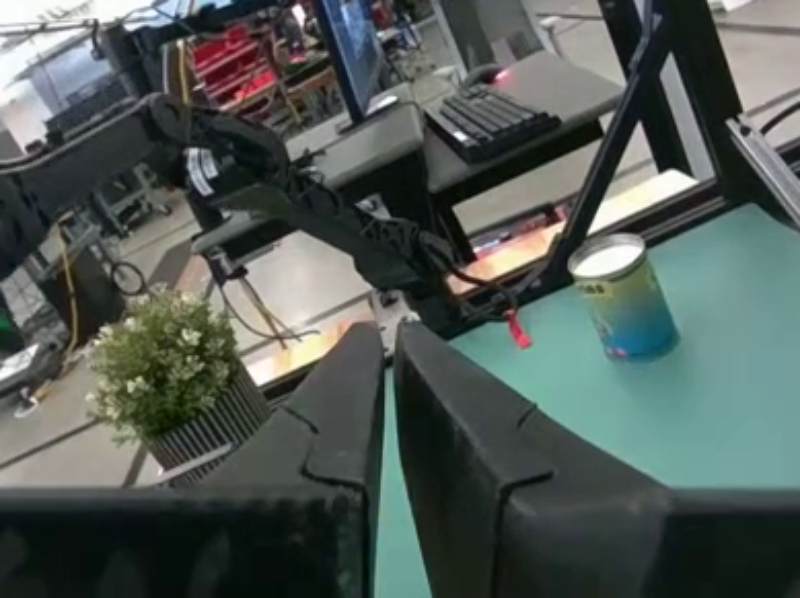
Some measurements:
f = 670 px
### Please, the length of the can?
[1] 12 cm
[2] 6 cm
[3] 40 cm
[4] 22 cm
1

### Give your best guess for how wide the plant is.
[1] 15 cm
[2] 7 cm
[3] 5 cm
[4] 10 cm
1

### What's the depth to the plant?
[1] 66 cm
[2] 142 cm
1

### Tell me the width of the can in the real world.
[1] 13 cm
[2] 3 cm
[3] 1 cm
[4] 6 cm
4

### Estimate depth: the can.
[1] 28 cm
[2] 13 cm
[3] 58 cm
3

### Measure the can at [611, 268] to the plant at [167, 352], straight line.
[1] 42 cm
[2] 27 cm
1

